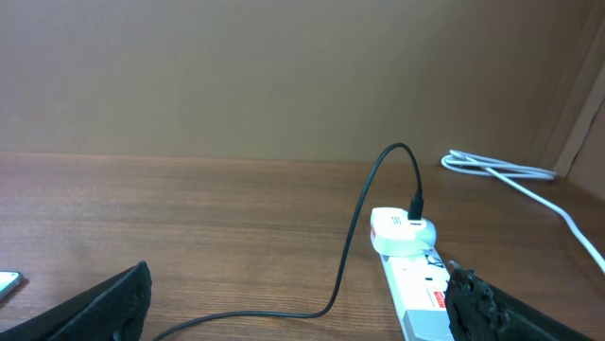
how far away is pixel (214, 242) from the camera in this shot
A. 0.397 m
B. 0.195 m
C. 0.806 m
Answer:
A.
Range to pixel (63, 190)?
A. 0.500 m
B. 0.257 m
C. 0.973 m
D. 1.894 m
Answer:
A.
Hey, which is nearer the camera, pixel (37, 223) or pixel (552, 152)?
A. pixel (37, 223)
B. pixel (552, 152)
Answer:
A.
